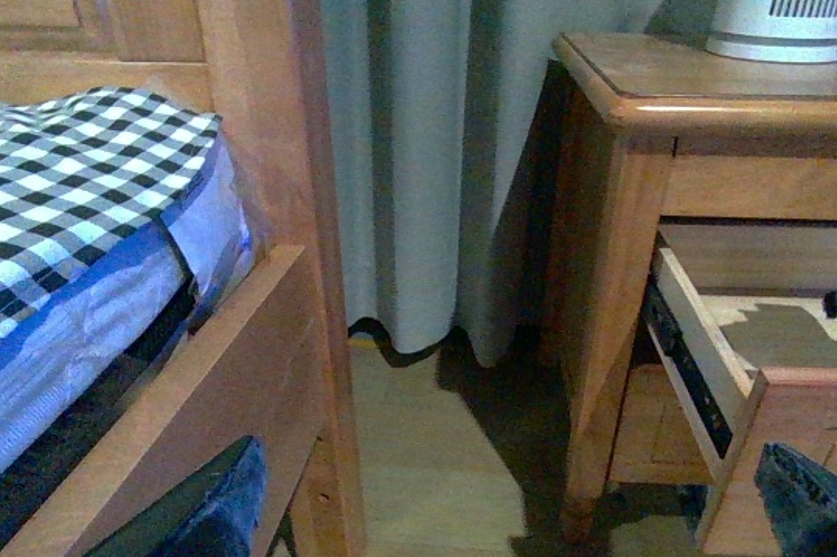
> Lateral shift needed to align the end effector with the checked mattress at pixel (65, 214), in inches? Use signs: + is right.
-6.9
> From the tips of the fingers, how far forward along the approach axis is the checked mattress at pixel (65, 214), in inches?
7.0
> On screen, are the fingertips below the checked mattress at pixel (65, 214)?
yes
